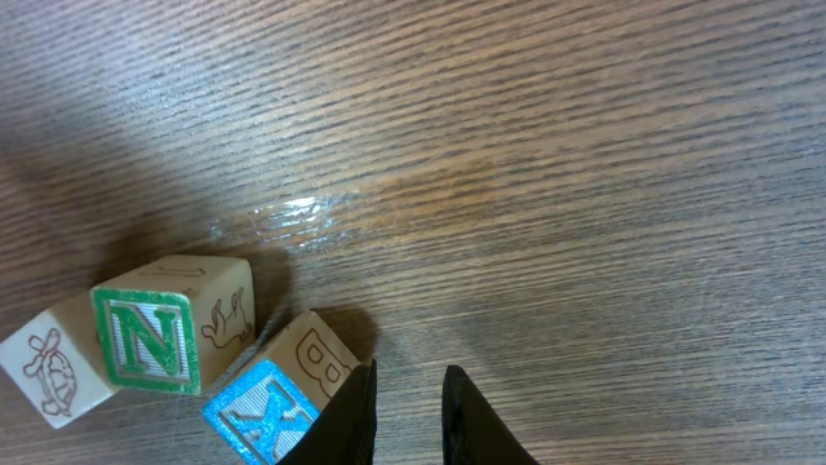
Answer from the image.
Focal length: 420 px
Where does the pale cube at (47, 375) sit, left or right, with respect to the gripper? Left.
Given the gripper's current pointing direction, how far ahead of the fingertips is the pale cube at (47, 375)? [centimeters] 1.9 centimeters.
